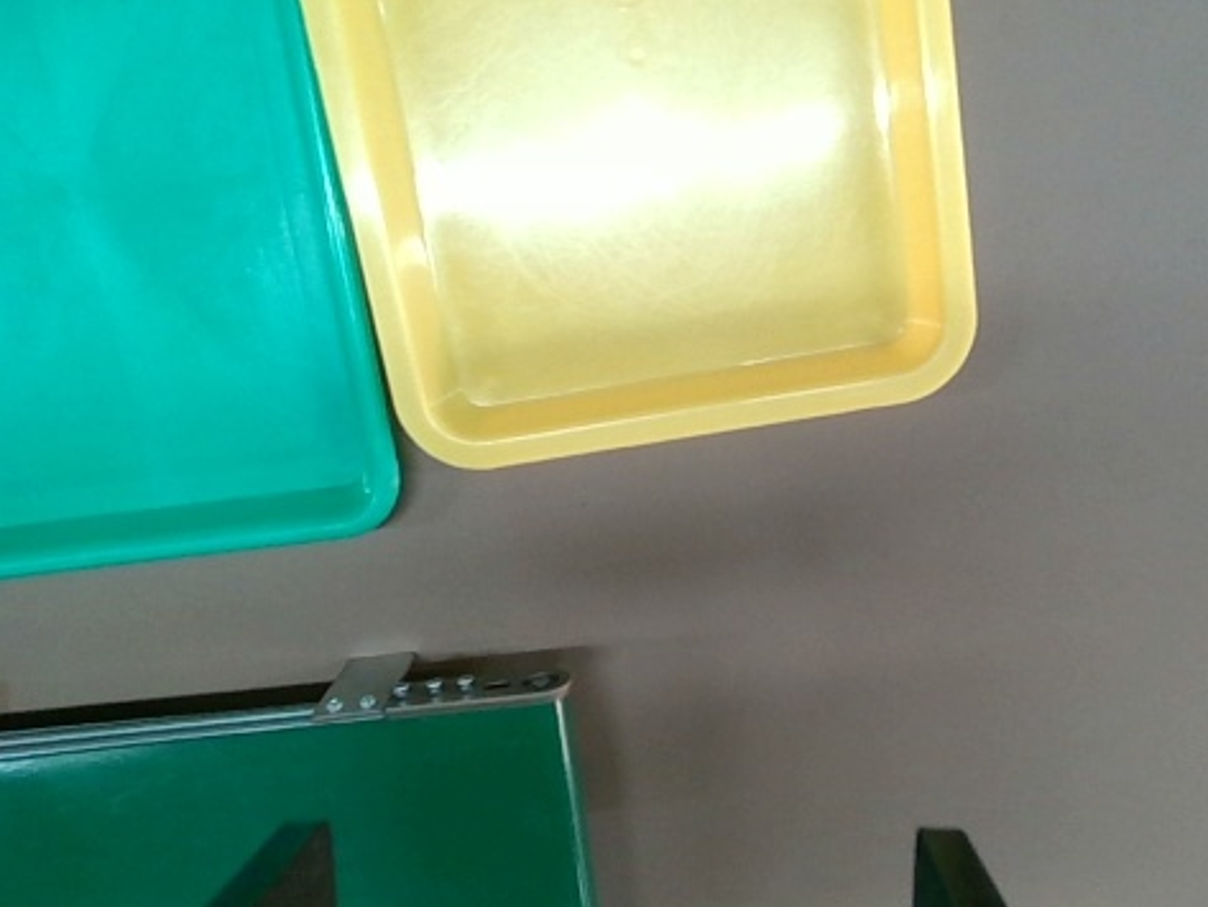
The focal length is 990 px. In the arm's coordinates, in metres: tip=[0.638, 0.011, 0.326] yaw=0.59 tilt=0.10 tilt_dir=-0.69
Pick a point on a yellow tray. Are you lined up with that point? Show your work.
Yellow tray: pixel (644, 111)
Spot straight below the gripper: (651, 476)
Offset right in the image: about 0.001 m
Offset up in the image: about 0.168 m
Image right, in the arm's axes = (cos(yaw), sin(yaw)) = (cos(0.59), sin(0.59)) = (0.831, 0.556)
Image up, in the arm's axes = (-sin(yaw), cos(yaw)) = (-0.556, 0.831)
Move = offset right * image right + offset up * image up = 0.001 * (0.831, 0.556) + 0.168 * (-0.556, 0.831) = (-0.093, 0.140) m
Goal = tip + move = (0.638, 0.011) + (-0.093, 0.140) = (0.545, 0.151) m
Distance to move = sqrt((-0.093)^2 + 0.140^2) = 0.168 m
Lined up (within 0.02 m)? 0.168 >= 0.02, so no
